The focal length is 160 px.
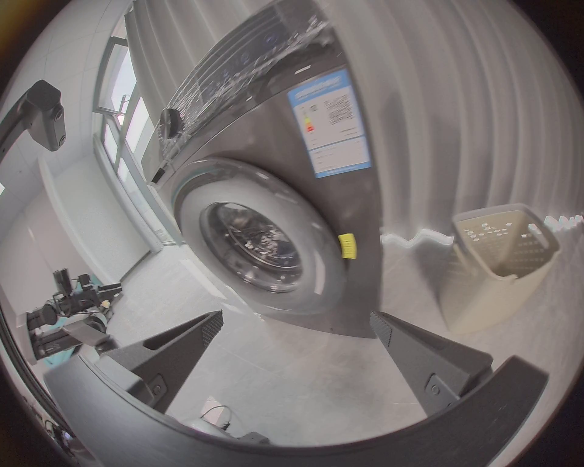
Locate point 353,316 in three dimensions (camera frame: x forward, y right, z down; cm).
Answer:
(39.1, 16.9, 22.9)

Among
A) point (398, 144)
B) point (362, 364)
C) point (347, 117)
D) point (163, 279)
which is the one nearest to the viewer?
point (347, 117)

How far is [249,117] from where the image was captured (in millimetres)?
173

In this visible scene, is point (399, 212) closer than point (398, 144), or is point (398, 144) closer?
point (398, 144)

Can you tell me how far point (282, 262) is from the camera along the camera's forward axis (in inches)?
20.45

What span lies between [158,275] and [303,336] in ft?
7.443

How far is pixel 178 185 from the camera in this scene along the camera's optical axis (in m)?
0.327

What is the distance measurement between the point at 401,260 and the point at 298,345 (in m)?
0.626

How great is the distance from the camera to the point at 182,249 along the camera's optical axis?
7.099 feet

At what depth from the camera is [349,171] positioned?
0.177 metres

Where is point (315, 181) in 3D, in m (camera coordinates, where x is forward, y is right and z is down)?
(0.203, 0.030, -0.068)

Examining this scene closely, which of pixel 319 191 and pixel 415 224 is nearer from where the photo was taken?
pixel 319 191

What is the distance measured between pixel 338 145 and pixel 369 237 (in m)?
0.139

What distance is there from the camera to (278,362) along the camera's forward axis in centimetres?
52.8

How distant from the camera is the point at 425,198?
61.5cm

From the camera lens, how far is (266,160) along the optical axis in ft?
0.683

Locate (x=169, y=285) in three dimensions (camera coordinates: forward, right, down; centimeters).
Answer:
(139.9, -133.8, 56.8)

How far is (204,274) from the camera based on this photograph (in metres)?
1.320

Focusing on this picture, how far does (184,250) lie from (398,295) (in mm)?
2564

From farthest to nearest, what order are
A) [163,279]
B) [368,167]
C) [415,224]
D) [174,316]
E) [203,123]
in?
1. [163,279]
2. [174,316]
3. [415,224]
4. [203,123]
5. [368,167]

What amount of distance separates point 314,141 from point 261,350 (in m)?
0.775

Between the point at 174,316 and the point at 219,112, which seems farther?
the point at 174,316

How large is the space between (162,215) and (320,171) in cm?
278.8
